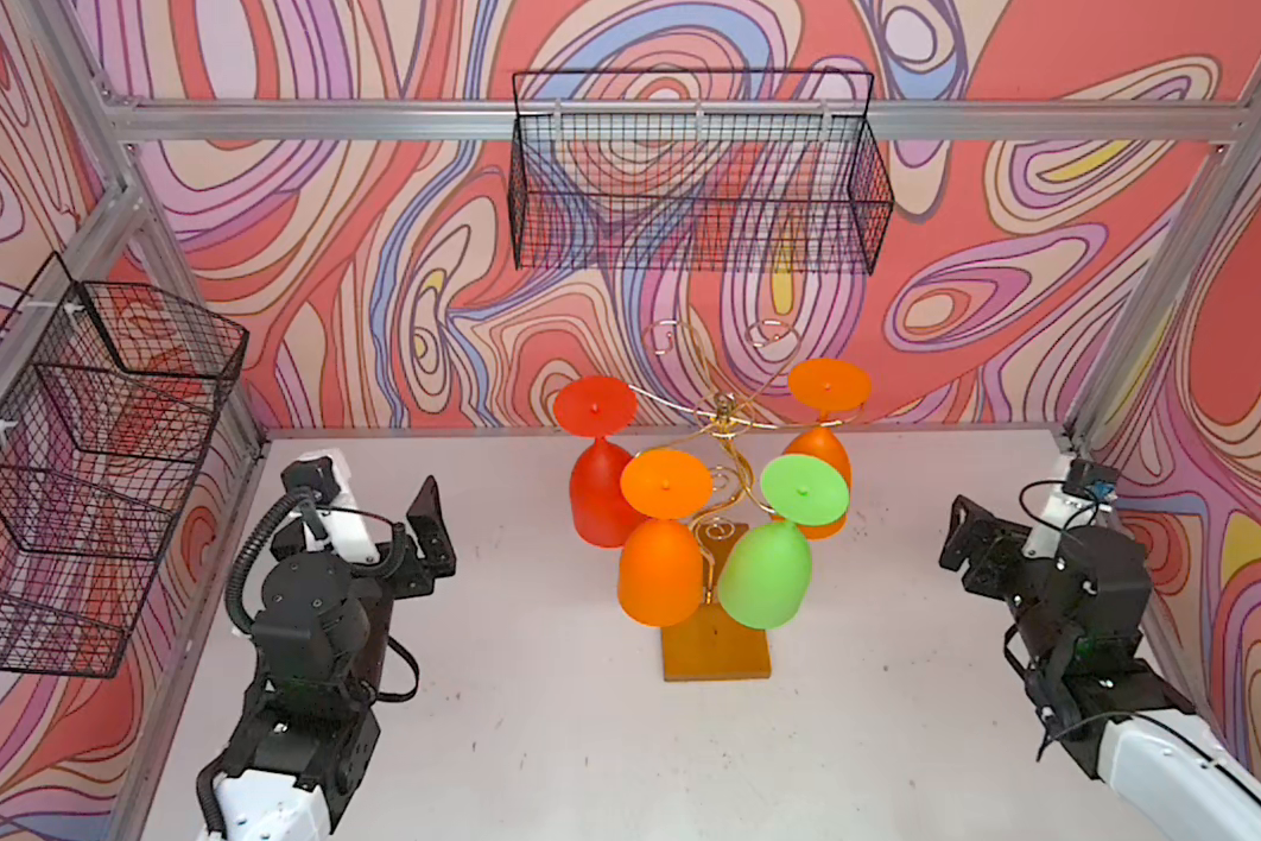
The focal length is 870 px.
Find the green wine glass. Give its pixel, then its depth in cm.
(765, 569), 80.4 cm
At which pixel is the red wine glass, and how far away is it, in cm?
(600, 405), 78.7 cm
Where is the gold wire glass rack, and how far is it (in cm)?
(709, 647), 100.1 cm
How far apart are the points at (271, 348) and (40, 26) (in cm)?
42.5
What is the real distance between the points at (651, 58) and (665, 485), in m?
0.488
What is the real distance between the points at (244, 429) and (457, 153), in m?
0.518
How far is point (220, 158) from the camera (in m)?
0.968
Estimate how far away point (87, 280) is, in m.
0.831
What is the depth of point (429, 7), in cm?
87.0
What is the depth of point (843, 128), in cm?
91.7
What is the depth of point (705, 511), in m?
0.923
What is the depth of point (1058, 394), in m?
1.267
